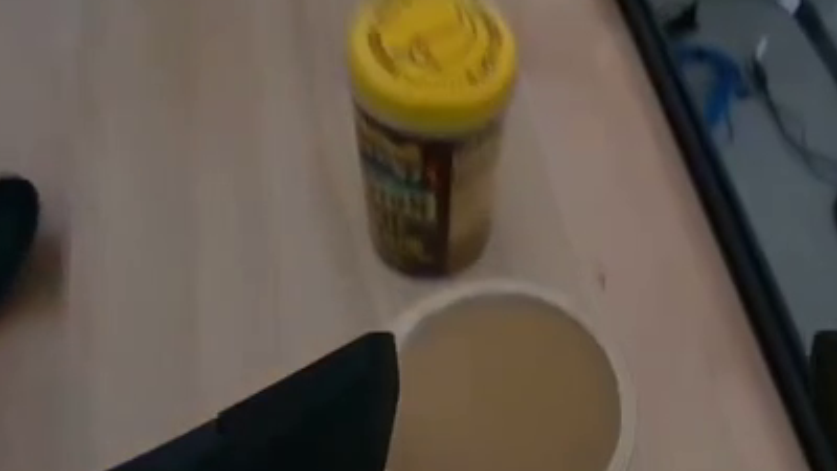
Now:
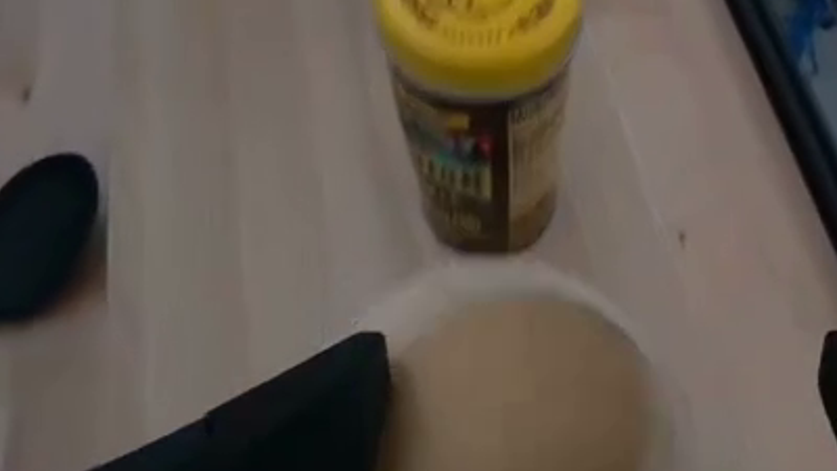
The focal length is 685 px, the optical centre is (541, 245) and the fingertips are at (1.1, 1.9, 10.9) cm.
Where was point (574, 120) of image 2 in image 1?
[507, 163]
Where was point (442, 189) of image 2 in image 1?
[390, 214]
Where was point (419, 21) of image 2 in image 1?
[384, 69]
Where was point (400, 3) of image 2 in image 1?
[369, 52]
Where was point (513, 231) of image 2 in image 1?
[452, 253]
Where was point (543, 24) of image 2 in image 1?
[487, 77]
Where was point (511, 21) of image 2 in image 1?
[461, 74]
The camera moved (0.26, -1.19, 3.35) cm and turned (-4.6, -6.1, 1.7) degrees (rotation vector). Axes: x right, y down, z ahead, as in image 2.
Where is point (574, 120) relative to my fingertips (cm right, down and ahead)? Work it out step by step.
Match in image 1: (507, 163)
Lens distortion: small, but the shift is too small to rely on once the turn is undone
Depth ≈ 27.5 cm
Right of the camera = (x − centre x) × depth / focal length = (574 − 541) × 27.5 / 685 = 1.3 cm
Down from the camera = (y − centre y) × depth / focal length = (120 − 245) × 27.5 / 685 = -5.0 cm
Offset = (right, down, depth) − fingertips = (1.3, -5.0, 27.5) − (1.1, 1.9, 10.9) = (0.2, -6.9, 16.6) cm
Would closing now pinch that exact spot? no
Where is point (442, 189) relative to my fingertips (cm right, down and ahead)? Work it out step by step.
Match in image 1: (390, 214)
Lens distortion: small
Without the rotation = (390, 214) rotated by (4.6, 6.1, -1.7) degrees = (463, 163)
Shift in y = 163 − 189 = -26 px
Pixels from centre = 163 − 245 = -82 px
Depth = (focal length × move down − pixels from centre × move ahead) / shift = (685 × (-1.19) − (-82) × 3.35) / (-26) = (-815.15 − (-274.7)) / (-26) = -540.45 / (-26) = 20.8 cm
Right of the camera = (x − centre x) × depth / focal length = (442 − 541) × 20.8 / 685 = -3.0 cm
Down from the camera = (y − centre y) × depth / focal length = (189 − 245) × 20.8 / 685 = -1.7 cm
Offset = (right, down, depth) − fingertips = (-3.0, -1.7, 20.8) − (1.1, 1.9, 10.9) = (-4.1, -3.6, 9.9) cm
Would closing now pinch that exact spot? no
